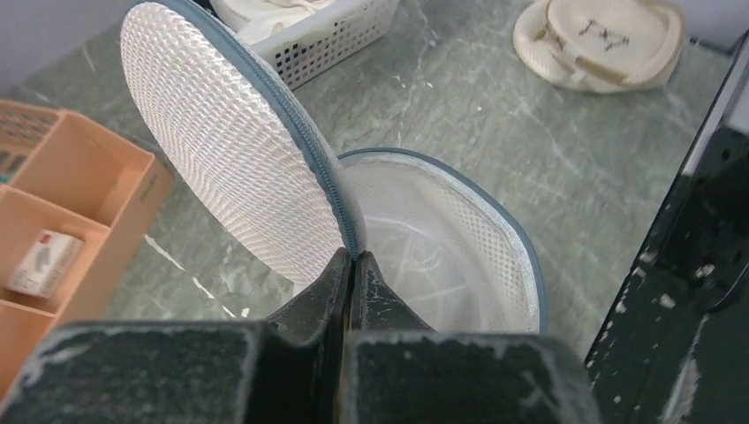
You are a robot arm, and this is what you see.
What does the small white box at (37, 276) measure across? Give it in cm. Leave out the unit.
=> 3.6
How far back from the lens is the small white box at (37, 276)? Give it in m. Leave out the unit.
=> 0.314
